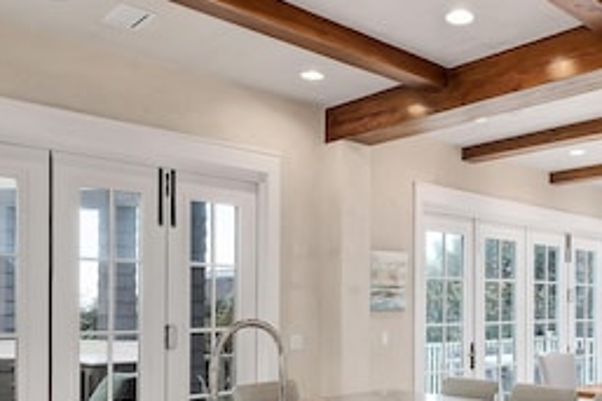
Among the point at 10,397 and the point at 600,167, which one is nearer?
the point at 10,397

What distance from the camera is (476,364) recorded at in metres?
5.90

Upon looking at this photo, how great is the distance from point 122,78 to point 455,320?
325 centimetres

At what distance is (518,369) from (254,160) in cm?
341

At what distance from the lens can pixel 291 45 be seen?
3.88 meters

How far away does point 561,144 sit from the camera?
17.1 feet

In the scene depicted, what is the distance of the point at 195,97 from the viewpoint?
447cm

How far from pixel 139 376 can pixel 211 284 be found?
708mm

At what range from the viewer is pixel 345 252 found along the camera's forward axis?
4.83 m

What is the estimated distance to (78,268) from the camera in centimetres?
406

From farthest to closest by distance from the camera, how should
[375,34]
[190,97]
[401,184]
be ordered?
[401,184]
[190,97]
[375,34]

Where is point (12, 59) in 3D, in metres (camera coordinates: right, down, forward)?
(-1.35, -0.64, 3.91)

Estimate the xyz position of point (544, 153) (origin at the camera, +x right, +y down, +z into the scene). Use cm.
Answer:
(212, -41, 584)

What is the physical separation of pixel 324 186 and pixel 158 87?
125 cm

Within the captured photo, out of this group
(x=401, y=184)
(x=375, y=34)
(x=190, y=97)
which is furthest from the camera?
(x=401, y=184)

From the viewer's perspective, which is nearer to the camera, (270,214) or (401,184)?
(270,214)

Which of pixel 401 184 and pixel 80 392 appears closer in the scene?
pixel 80 392

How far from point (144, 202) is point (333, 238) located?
1.25 m

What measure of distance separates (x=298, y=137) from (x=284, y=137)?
121 mm

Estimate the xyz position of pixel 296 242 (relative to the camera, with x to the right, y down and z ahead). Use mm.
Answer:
(-4, 300, 4809)

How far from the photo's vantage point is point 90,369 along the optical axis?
13.2 ft

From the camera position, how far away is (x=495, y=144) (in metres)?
5.73

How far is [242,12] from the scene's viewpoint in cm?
326
